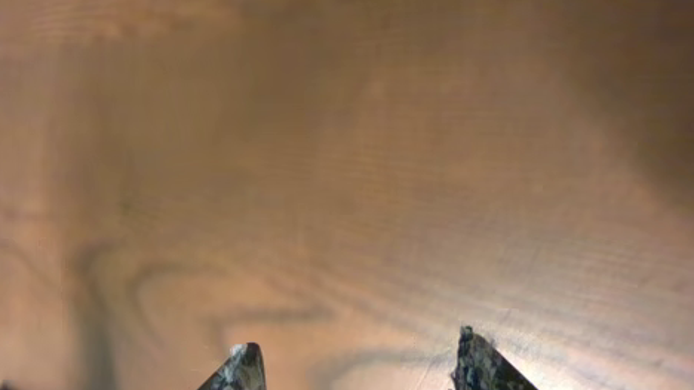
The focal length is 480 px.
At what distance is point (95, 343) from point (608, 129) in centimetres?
42.7

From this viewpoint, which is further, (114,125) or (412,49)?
(114,125)

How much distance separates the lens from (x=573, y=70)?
204 mm

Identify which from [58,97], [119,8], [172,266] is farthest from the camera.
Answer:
[58,97]

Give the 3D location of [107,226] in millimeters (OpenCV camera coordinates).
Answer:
(-212, 28, 425)

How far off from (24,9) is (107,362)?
46.4 centimetres

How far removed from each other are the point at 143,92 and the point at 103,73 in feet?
0.264

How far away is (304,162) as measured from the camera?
290 mm

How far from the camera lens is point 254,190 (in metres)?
0.314

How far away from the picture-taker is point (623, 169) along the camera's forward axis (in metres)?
0.188

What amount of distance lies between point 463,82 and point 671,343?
140 millimetres

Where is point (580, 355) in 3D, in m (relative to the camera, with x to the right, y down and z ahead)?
(0.094, 0.064, 0.189)

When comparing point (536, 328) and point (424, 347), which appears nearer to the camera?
point (536, 328)

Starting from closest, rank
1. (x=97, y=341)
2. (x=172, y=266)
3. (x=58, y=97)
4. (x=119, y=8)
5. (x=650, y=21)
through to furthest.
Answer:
(x=650, y=21), (x=172, y=266), (x=97, y=341), (x=119, y=8), (x=58, y=97)

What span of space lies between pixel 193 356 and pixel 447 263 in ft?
0.676

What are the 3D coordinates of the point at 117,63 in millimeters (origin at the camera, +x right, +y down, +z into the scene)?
(-208, -120, 442)

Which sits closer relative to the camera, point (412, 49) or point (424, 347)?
point (424, 347)

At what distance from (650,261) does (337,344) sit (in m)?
0.156

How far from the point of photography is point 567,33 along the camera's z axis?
20.7 cm

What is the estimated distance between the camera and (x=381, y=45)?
0.871 ft

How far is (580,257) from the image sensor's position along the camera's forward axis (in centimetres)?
19.3

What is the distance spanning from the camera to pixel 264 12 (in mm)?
327

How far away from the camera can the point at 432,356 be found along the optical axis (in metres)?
0.227
